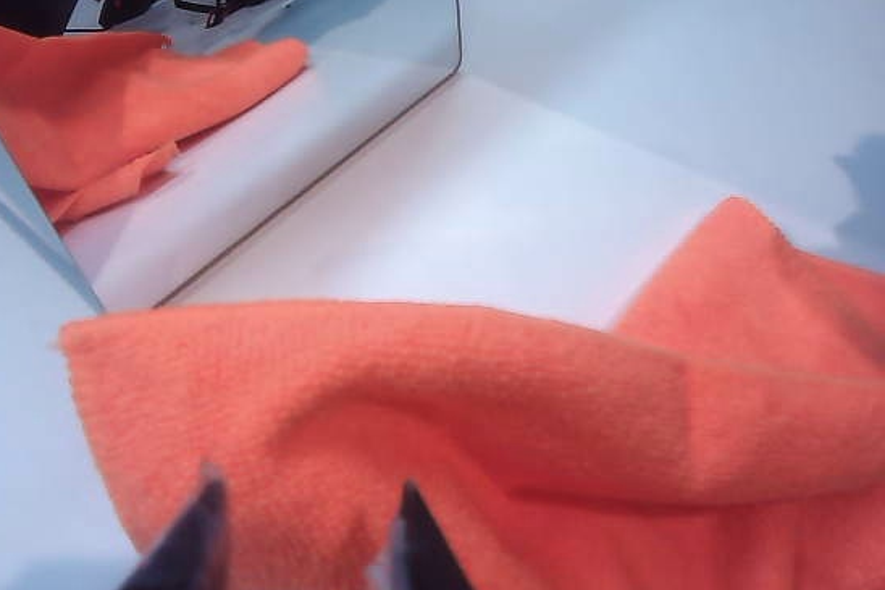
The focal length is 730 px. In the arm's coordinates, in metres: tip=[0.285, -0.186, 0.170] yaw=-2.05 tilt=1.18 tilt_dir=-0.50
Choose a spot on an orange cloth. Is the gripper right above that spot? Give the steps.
Orange cloth: at (685, 455)
Spot straight below the gripper: (315, 586)
Offset right in the picture ≈ 0.084 m
Offset up in the picture ≈ 0.036 m
Picture right, in the arm's axes = (cos(yaw), sin(yaw)) = (cos(-2.05), sin(-2.05)) = (-0.461, -0.887)
Picture up, in the arm's axes = (-sin(yaw), cos(yaw)) = (0.887, -0.461)
Move = offset right × picture right + offset up × picture up = 0.084 × (-0.461, -0.887) + 0.036 × (0.887, -0.461) = (-0.007, -0.091) m
Goal = tip + move = (0.285, -0.186) + (-0.007, -0.091) = (0.278, -0.277) m
Length of the move = √((-0.007)² + (-0.091)²) = 0.091 m
Lined up (within 0.02 m)? 0.091 ≥ 0.02, so no
